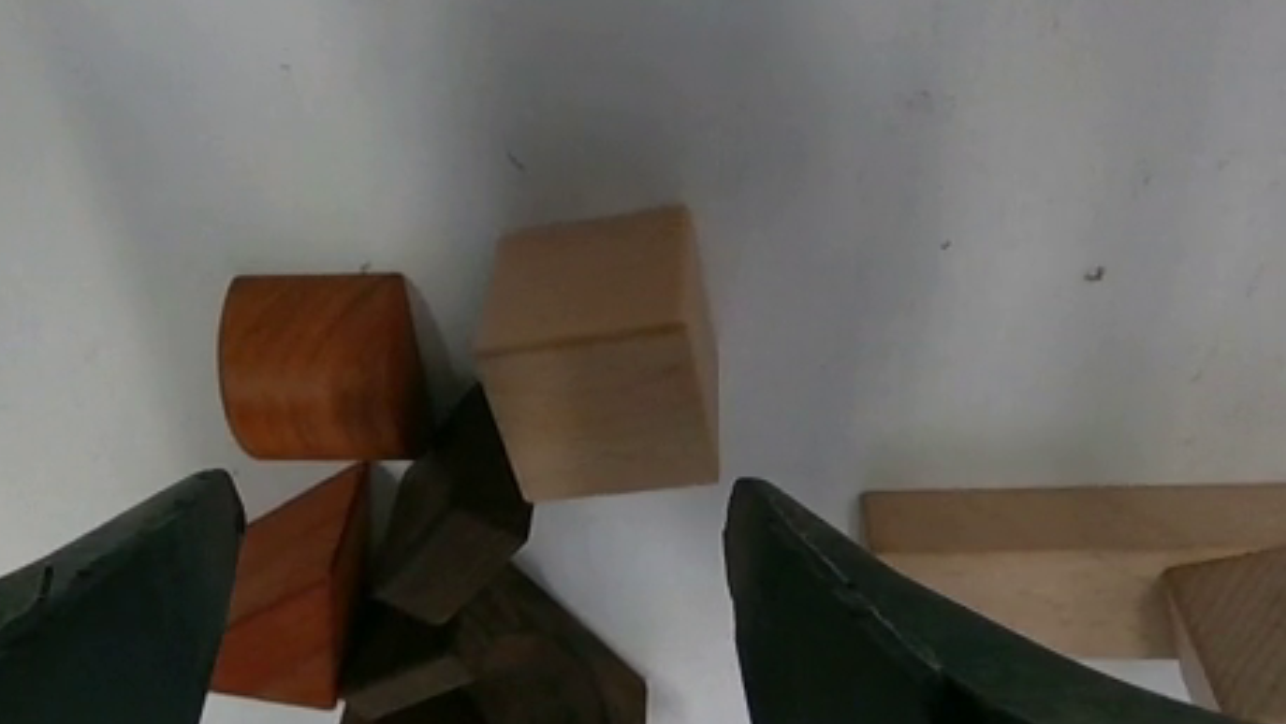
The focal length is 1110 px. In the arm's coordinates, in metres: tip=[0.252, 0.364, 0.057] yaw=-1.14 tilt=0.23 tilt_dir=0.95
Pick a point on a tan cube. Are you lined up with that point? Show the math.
Tan cube: pixel (596, 363)
Where the gripper would land: (489, 441)
Offset right in the picture ≈ 0.014 m
Offset up in the picture ≈ 0.016 m
Picture right, in the arm's axes = (cos(yaw), sin(yaw)) = (cos(-1.14), sin(-1.14)) = (0.418, -0.909)
Picture up, in the arm's axes = (-sin(yaw), cos(yaw)) = (0.909, 0.418)
Move = offset right · picture right + offset up · picture up = 0.014 · (0.418, -0.909) + 0.016 · (0.909, 0.418) = (0.020, -0.006) m
Goal = tip + move = (0.252, 0.364) + (0.020, -0.006) = (0.272, 0.358) m
Distance to move = √(0.020² + (-0.006)²) = 0.021 m
Lined up (within 0.02 m)? 0.021 ≥ 0.02, so no
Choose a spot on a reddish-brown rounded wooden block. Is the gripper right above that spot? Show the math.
Reddish-brown rounded wooden block: pixel (321, 380)
Where the gripper would land: (489, 441)
Offset right in the picture ≈ -0.029 m
Offset up in the picture ≈ -0.004 m
Picture right, in the arm's axes = (cos(yaw), sin(yaw)) = (cos(-1.14), sin(-1.14)) = (0.418, -0.909)
Picture up, in the arm's axes = (-sin(yaw), cos(yaw)) = (0.909, 0.418)
Move = offset right · picture right + offset up · picture up = -0.029 · (0.418, -0.909) + (-0.004) · (0.909, 0.418) = (-0.016, 0.025) m
Goal = tip + move = (0.252, 0.364) + (-0.016, 0.025) = (0.236, 0.389) m
Distance to move = √((-0.016)² + 0.025²) = 0.030 m
Lined up (within 0.02 m)? 0.030 ≥ 0.02, so no
